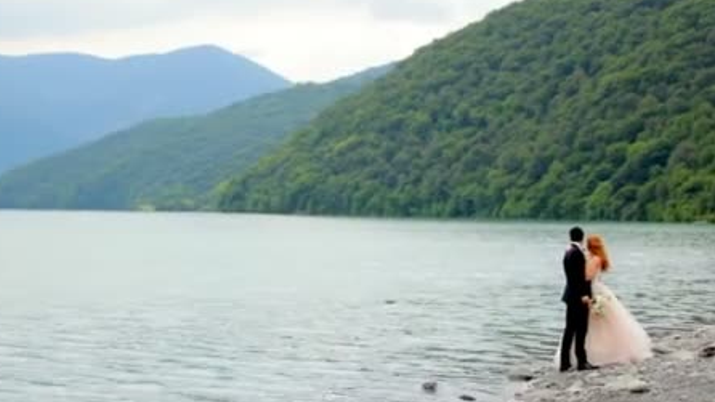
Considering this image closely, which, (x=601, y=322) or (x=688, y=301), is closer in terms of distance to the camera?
(x=601, y=322)

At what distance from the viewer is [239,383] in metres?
27.9

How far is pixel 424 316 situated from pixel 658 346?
14877mm

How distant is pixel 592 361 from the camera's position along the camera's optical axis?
2699 cm

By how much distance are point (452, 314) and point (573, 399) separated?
73.5 ft

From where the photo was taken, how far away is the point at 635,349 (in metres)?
27.2

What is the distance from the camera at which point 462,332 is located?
128 feet

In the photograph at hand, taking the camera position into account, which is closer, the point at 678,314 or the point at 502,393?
the point at 502,393

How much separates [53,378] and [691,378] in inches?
574

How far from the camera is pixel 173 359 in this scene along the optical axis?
105ft

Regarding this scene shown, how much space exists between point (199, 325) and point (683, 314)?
17110mm

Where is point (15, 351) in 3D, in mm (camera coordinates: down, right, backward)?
(4275, -9708, -33520)

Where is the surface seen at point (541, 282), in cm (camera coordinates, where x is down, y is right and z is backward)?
(418, 938, -6086)

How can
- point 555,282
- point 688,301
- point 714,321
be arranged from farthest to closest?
point 555,282 → point 688,301 → point 714,321

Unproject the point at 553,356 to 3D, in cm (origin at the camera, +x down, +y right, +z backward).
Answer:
(418, 528, -3208)

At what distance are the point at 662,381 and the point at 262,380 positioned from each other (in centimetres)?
970

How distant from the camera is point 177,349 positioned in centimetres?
3423

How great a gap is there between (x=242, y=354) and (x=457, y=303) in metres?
18.3

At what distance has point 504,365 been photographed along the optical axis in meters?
30.7

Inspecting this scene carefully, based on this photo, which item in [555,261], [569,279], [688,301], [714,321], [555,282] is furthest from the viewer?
[555,261]

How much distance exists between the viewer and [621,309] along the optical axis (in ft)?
86.3

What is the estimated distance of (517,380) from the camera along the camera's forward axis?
27.8 metres

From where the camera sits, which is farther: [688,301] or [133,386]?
[688,301]
